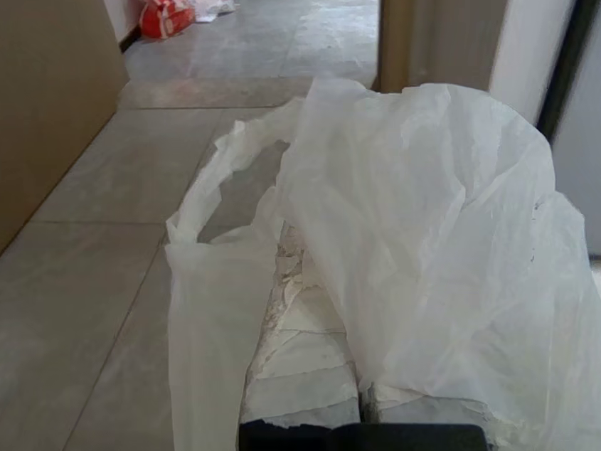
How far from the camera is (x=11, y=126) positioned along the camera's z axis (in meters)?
1.15

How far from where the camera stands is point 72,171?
138.7 centimetres

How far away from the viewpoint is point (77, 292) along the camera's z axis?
1019mm

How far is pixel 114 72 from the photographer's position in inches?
66.85

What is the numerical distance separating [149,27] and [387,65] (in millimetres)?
1291

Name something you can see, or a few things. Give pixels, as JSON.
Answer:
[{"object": "trash bag", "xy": [411, 259]}]

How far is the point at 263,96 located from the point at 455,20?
2.548 ft

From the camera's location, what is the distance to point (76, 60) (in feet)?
4.66

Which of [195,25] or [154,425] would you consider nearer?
[154,425]

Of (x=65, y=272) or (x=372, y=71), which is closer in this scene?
(x=65, y=272)

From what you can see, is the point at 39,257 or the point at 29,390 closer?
the point at 29,390

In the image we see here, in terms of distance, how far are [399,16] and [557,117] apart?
712mm

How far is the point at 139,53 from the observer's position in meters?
2.06

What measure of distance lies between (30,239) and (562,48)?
1.23m

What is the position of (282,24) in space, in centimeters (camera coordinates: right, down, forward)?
(-8.6, -95.3, 220.0)

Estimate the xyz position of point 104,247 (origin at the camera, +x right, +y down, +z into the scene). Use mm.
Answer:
(-480, 54, 1126)

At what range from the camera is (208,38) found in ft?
7.02

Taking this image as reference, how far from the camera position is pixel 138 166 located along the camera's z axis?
1377 millimetres
